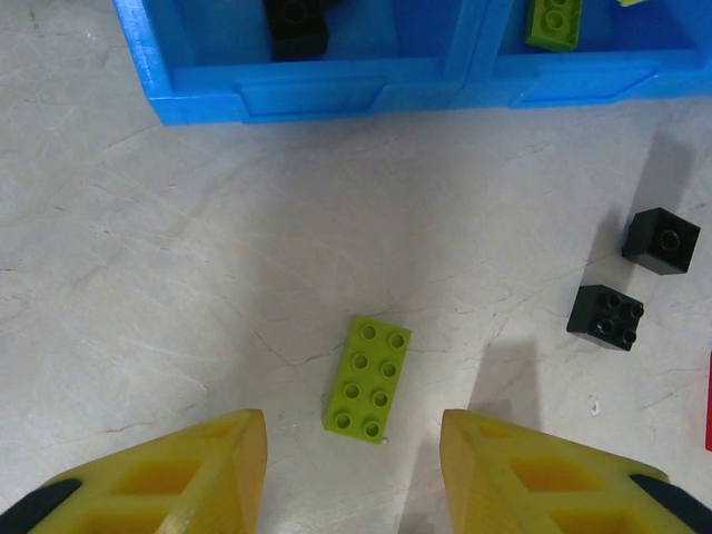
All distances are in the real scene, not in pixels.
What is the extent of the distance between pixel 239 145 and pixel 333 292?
101mm

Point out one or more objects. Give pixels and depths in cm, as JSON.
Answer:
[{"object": "lime-green lego", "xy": [367, 375], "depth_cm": 23.3}]

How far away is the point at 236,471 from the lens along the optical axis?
0.233ft

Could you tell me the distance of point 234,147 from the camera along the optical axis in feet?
0.827

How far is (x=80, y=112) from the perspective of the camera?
0.790ft

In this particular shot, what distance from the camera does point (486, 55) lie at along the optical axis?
20.6cm

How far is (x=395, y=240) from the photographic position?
0.262m

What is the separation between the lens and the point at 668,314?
286 millimetres

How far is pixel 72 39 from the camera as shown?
243 mm

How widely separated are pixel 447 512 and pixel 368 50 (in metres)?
0.279

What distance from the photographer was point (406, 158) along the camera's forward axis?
26.8 cm

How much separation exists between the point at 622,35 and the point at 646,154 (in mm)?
81

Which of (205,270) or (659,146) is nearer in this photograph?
(205,270)

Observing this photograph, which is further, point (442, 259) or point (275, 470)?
point (442, 259)

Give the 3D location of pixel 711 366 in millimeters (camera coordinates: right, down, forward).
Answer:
(241, 65, 287)

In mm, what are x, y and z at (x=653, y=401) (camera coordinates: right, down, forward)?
(196, 86, 279)

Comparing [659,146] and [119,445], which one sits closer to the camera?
[119,445]

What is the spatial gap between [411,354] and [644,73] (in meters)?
0.205
